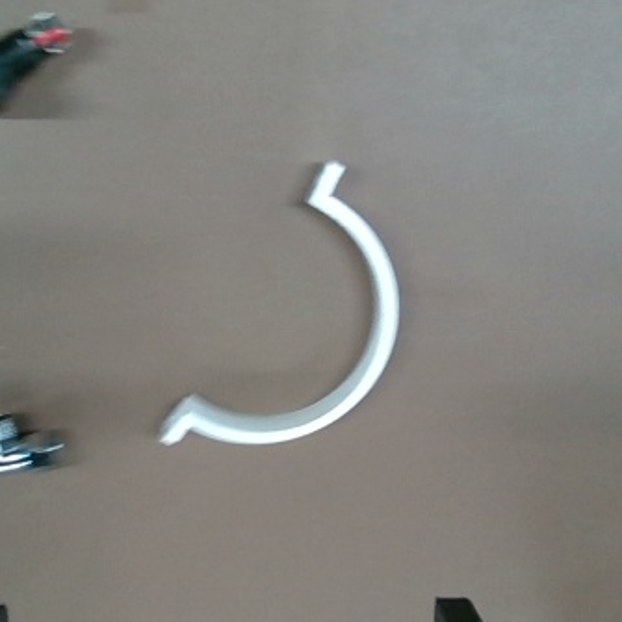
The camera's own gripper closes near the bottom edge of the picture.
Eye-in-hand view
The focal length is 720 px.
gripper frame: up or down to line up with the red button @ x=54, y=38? up
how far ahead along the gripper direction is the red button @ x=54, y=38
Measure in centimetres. 23.3 cm
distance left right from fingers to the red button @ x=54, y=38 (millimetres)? 105 mm left
